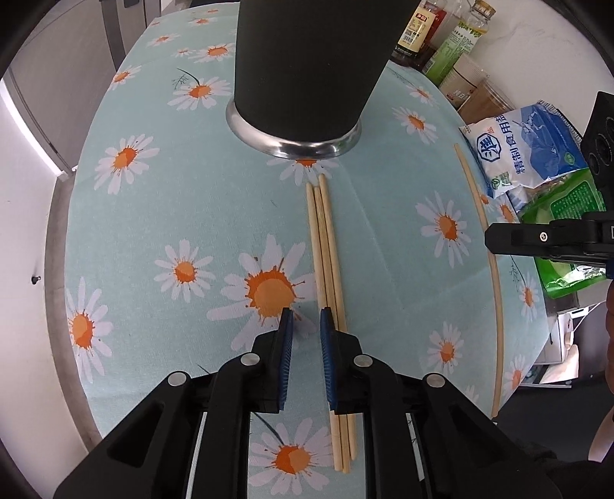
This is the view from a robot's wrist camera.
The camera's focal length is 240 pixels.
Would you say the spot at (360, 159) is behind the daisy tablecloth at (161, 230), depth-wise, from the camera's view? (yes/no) Yes
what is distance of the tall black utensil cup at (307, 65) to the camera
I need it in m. 0.099 metres.
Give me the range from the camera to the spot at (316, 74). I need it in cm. Roughly 10.5 centimetres.
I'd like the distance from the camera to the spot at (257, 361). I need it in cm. I'd say 7.7 centimetres.
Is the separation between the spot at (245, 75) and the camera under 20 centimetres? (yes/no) Yes
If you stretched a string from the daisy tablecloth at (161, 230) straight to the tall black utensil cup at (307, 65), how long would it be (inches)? 5.2 inches or so.
